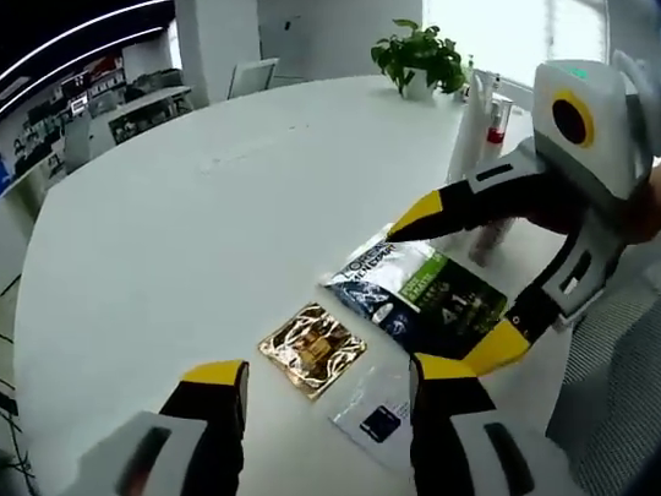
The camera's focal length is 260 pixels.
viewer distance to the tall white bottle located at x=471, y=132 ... 174 millimetres.
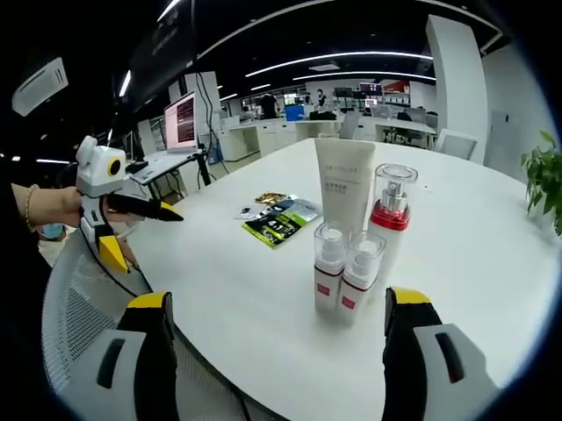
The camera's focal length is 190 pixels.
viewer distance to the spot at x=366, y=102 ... 3988 millimetres.
